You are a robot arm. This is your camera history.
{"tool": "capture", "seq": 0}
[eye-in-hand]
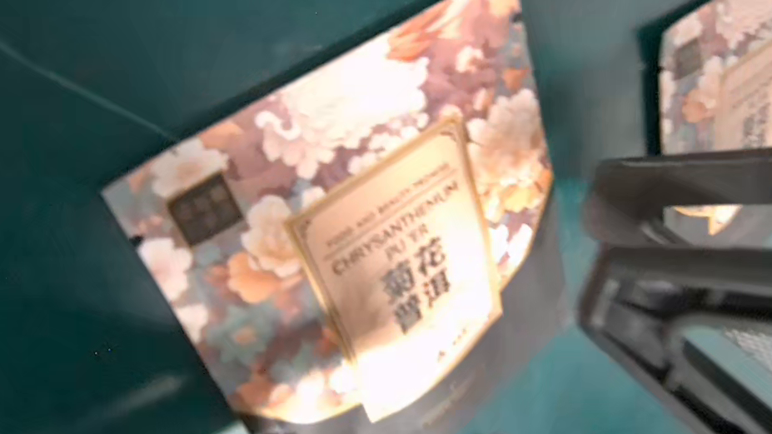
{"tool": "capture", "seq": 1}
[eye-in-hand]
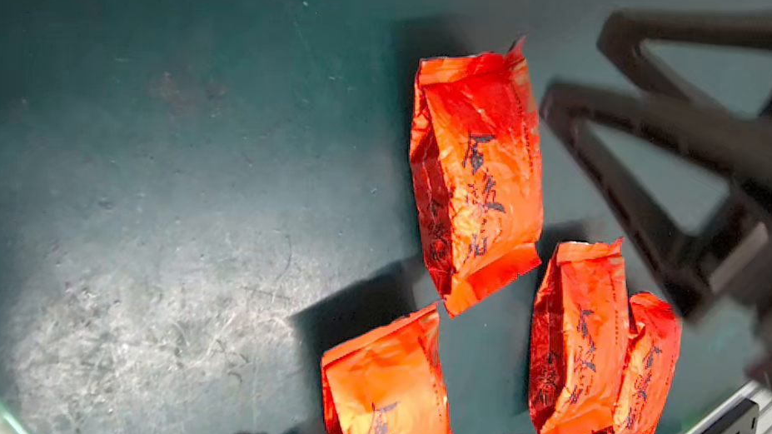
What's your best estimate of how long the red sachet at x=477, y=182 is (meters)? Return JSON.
{"result_m": 0.092}
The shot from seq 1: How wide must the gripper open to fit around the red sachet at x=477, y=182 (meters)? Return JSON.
{"result_m": 0.050}
